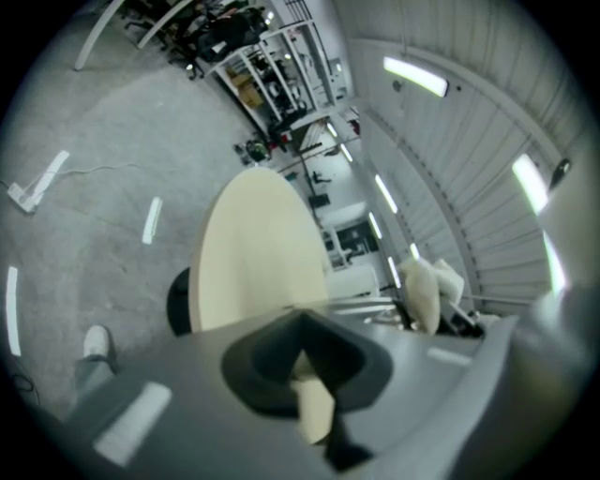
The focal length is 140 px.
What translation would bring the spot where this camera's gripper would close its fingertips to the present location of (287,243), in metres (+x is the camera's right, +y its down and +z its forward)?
(-0.045, -0.045, 0.262)

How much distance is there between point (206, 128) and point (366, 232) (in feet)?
18.759

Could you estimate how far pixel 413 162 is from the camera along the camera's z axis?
1905mm

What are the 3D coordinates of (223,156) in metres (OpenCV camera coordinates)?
(-0.758, -0.823, 1.162)

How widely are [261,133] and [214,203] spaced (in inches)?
109.43

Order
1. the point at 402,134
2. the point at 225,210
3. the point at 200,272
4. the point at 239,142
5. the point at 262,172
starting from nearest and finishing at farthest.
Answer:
the point at 200,272 → the point at 225,210 → the point at 262,172 → the point at 239,142 → the point at 402,134

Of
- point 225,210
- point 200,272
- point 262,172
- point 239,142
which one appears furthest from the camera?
point 239,142

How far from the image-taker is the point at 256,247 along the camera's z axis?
0.240 metres

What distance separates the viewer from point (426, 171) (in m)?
1.731

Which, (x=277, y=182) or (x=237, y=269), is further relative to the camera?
(x=277, y=182)

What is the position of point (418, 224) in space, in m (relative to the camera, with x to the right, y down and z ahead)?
(2.694, -0.360, 2.698)

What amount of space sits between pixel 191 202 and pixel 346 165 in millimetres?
5729

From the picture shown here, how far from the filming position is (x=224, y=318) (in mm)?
128

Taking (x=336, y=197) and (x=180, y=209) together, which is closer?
(x=180, y=209)

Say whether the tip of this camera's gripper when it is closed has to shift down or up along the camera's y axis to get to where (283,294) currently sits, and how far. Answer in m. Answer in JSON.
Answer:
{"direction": "down", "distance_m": 0.060}

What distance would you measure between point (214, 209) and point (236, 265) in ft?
0.257

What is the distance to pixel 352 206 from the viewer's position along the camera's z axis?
16.511 ft

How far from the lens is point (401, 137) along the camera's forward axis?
1.942m

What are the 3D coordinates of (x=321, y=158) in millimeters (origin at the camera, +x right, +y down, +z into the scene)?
(794, -3261, 5183)

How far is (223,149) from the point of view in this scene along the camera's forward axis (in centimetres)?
117.6

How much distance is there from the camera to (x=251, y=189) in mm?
249

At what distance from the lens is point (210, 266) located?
133 millimetres

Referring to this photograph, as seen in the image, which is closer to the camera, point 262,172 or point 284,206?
point 262,172

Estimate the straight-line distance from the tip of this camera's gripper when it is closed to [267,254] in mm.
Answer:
178

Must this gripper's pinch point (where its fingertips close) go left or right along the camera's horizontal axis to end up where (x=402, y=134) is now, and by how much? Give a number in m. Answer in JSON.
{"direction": "right", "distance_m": 1.840}

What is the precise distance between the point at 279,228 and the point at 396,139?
3.188m

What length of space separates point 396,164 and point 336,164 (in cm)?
301.5
